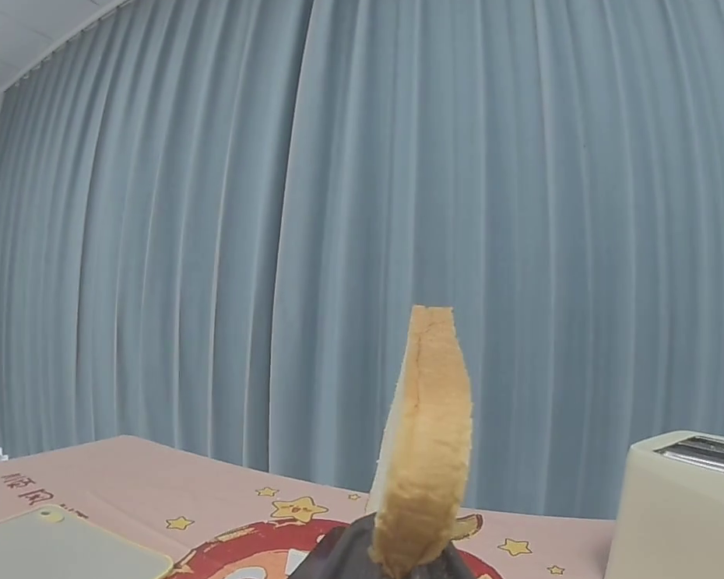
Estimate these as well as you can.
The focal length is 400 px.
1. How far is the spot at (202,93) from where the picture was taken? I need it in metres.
1.511 m.
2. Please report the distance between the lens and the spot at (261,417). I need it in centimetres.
124.5 cm.
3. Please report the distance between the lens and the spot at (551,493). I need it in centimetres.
89.8 cm.
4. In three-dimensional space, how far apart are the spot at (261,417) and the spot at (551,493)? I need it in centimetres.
88.7 cm.
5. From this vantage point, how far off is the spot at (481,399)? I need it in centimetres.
99.4 cm.
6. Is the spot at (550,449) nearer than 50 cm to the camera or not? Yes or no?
No.
